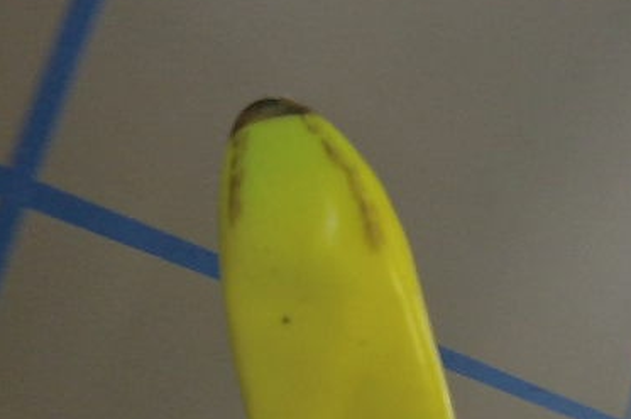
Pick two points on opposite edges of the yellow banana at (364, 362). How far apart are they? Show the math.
Real size ≈ 3.3 cm
Opposite edges: (241, 386), (436, 349)
Apparent size = sqrt((436 - 241)^2 + (386 - 349)^2) = 198 px
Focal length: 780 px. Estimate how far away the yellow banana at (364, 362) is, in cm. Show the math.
Depth = focal length * real size / apparent size = 780 * 3.3 / 198 = 13.0 cm
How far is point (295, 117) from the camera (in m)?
0.146
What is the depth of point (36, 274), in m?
0.281
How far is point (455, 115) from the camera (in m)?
0.403
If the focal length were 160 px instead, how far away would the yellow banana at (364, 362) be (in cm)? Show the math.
Depth = focal length * real size / apparent size = 160 * 3.3 / 198 = 2.7 cm
